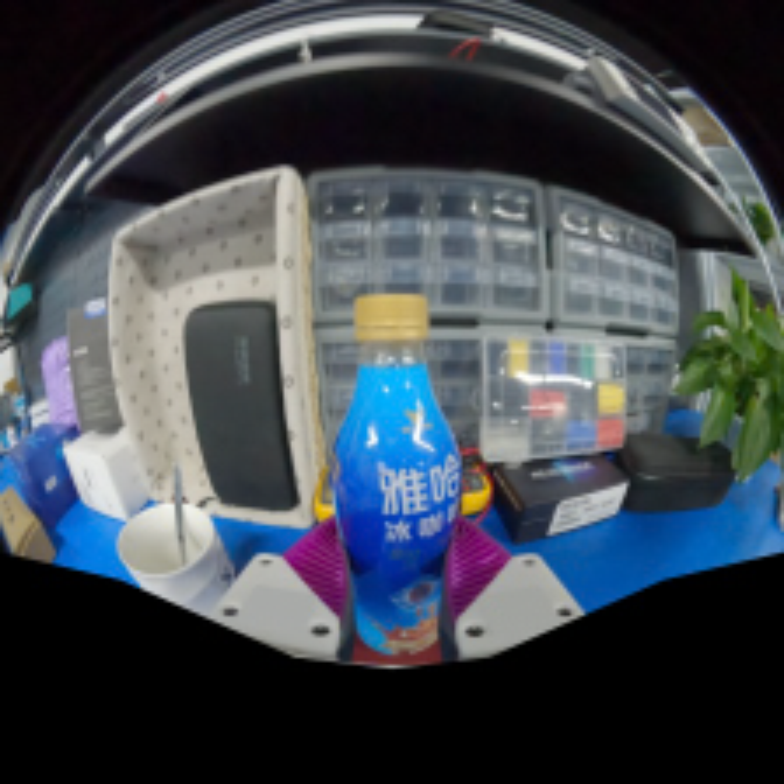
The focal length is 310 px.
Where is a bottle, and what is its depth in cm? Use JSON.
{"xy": [397, 474], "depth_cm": 9.6}
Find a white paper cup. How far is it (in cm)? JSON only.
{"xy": [159, 544], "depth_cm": 15.5}
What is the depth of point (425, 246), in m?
0.311
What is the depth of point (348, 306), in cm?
32.8
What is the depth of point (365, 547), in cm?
10.2
